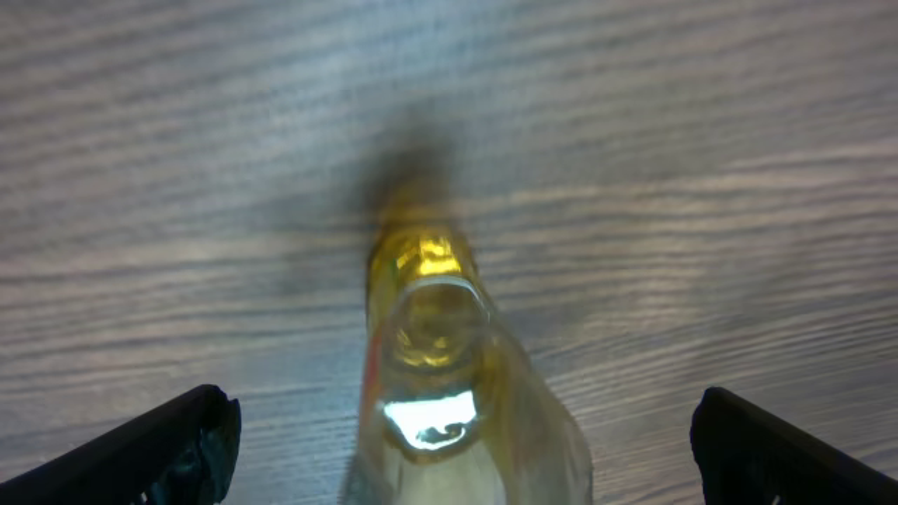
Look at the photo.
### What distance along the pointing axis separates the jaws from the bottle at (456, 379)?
8.6 centimeters.

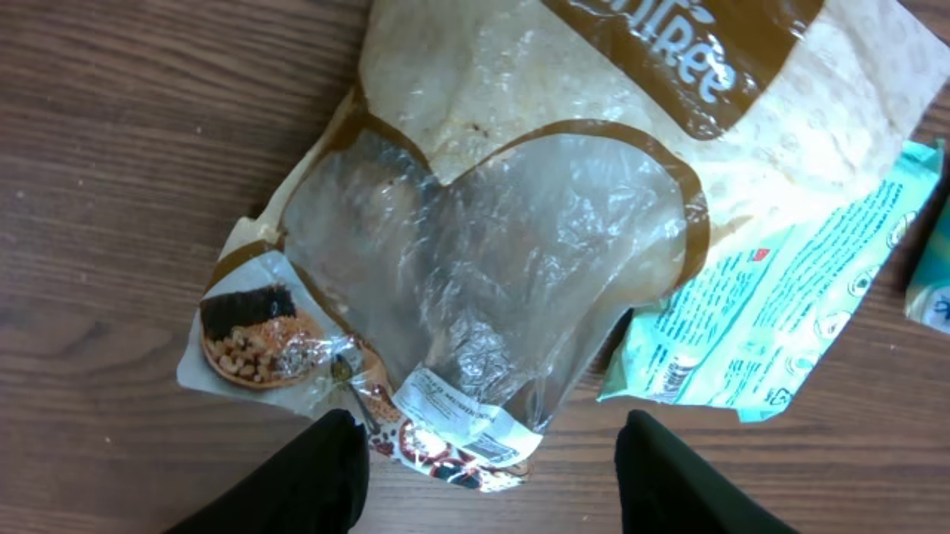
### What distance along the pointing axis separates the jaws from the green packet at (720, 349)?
7.5 centimeters.

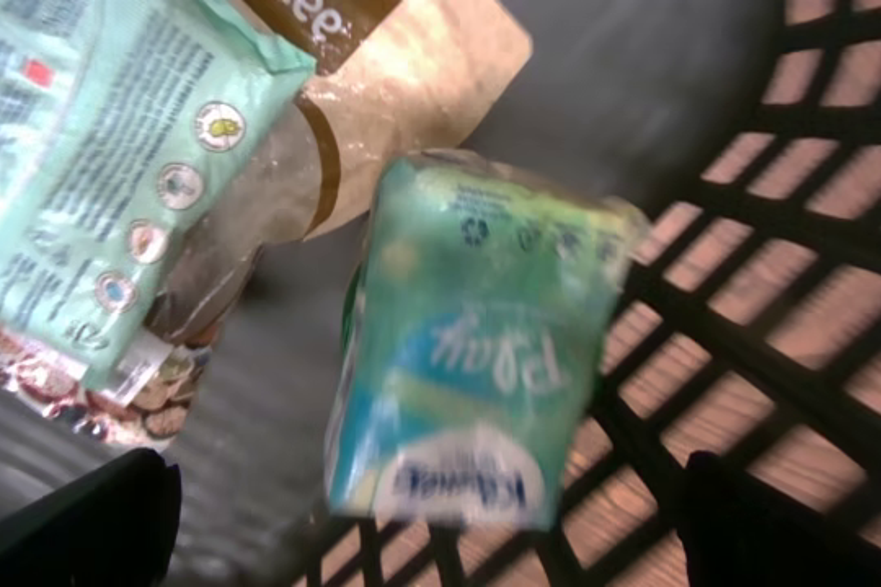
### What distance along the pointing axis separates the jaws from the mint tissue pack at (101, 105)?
9.7 centimeters.

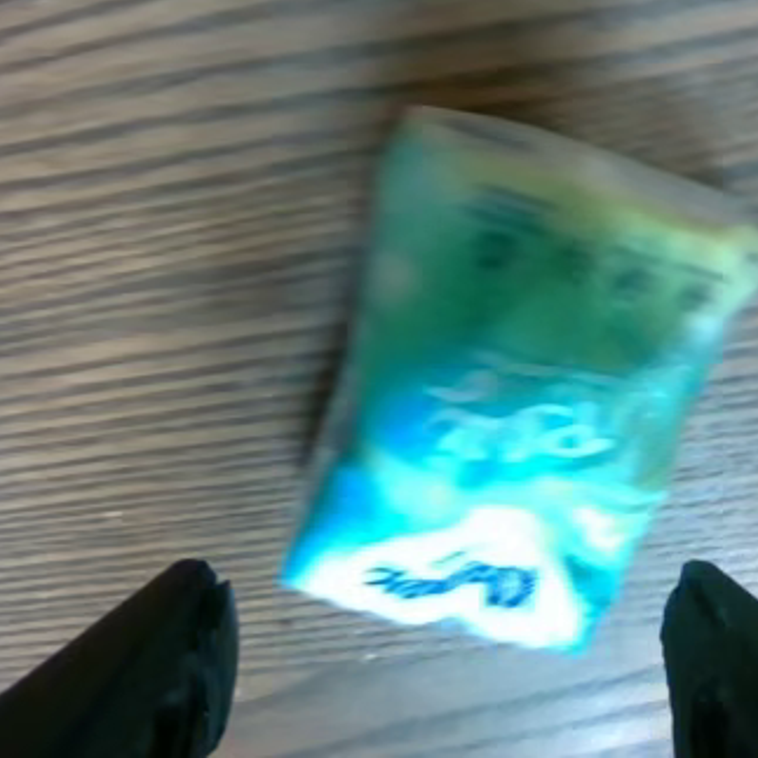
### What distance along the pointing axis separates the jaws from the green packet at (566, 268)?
2.1 centimeters.

